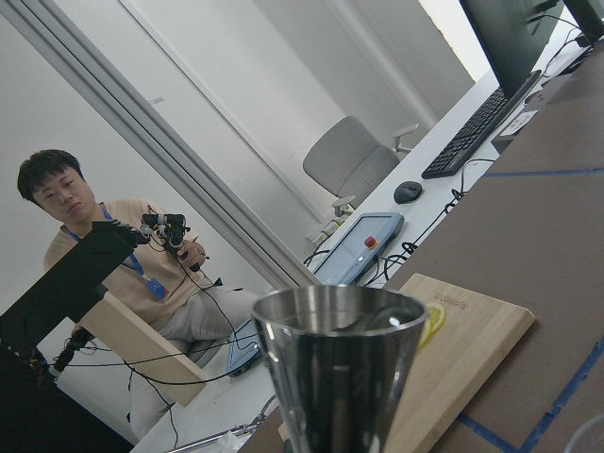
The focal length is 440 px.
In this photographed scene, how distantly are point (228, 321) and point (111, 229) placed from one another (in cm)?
53.0

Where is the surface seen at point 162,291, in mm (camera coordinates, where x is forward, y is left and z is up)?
(1726, 549, -245)

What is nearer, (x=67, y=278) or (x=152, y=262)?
(x=67, y=278)

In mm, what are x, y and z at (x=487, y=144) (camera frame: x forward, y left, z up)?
(1176, -495, 225)

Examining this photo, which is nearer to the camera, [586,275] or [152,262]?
[586,275]

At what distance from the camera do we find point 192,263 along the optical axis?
57.81 inches

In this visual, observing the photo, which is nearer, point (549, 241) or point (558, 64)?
point (549, 241)

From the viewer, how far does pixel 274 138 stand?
2686 millimetres

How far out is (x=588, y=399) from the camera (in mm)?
392

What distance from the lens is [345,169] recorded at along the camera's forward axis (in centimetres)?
236.9

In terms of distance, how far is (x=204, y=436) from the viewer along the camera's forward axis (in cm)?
108.0

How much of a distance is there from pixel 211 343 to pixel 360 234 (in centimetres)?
79.2

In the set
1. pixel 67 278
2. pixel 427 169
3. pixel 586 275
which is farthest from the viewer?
pixel 427 169

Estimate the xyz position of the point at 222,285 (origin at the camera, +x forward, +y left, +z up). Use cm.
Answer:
(171.0, 31.2, -22.0)

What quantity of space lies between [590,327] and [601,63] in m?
0.638

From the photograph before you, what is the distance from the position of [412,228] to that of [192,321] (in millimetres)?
962

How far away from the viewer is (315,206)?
280.0cm

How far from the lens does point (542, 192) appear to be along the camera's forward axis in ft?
2.185

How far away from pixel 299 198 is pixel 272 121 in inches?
19.76

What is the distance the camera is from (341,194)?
2323 mm

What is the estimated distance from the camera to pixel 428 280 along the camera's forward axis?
67.6 cm

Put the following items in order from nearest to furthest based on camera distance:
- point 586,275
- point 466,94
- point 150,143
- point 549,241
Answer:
point 586,275 < point 549,241 < point 150,143 < point 466,94

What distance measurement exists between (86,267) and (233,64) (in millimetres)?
1760
